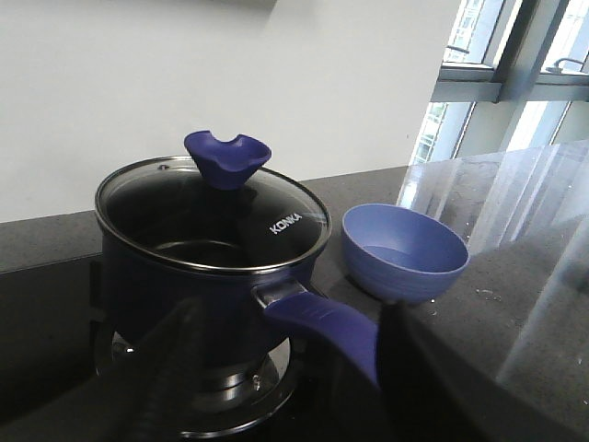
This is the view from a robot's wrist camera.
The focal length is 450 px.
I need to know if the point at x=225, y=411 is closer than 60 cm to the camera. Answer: Yes
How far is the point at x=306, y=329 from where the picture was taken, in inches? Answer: 10 in
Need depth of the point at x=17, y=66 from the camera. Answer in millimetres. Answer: 443 mm
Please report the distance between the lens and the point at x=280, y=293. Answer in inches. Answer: 11 in
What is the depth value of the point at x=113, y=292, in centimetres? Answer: 31 cm
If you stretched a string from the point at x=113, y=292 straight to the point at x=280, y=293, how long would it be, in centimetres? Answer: 12 cm
